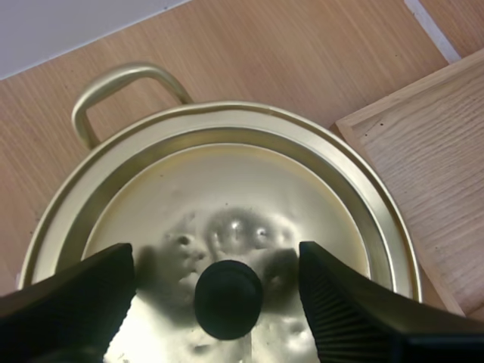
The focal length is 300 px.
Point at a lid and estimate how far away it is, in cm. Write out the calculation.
Pixel: (202, 184)
Opposite edges: (35, 232), (406, 232)
Size in the image = 406 - 35 = 371 px
Physical size ~ 16.3 cm
Depth = focal length * physical size / size in the image = 300 * 16.3 / 371 = 13.2 cm
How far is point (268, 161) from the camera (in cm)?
14.1
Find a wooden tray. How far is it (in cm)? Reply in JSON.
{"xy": [420, 135], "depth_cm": 21.5}
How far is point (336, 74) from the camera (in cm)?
23.1
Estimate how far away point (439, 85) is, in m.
0.221
